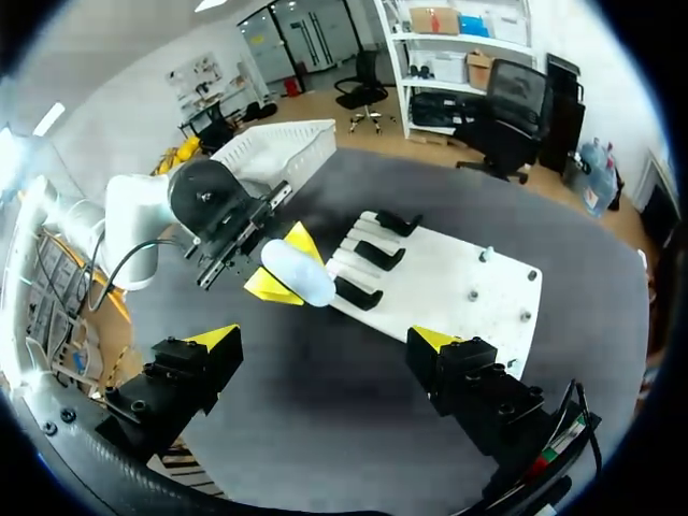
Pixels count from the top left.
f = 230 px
[INFO] distance between the case at [298, 272] and the spot at pixel [426, 340]: 8.2 cm
[INFO] farther target (the spot at pixel [333, 242], the spot at pixel [272, 318]): The spot at pixel [333, 242]
[INFO] the spot at pixel [488, 333] distance from the spot at pixel [272, 318]: 28.0 cm
[INFO] measured depth of the spot at pixel [463, 80]: 108.5 cm
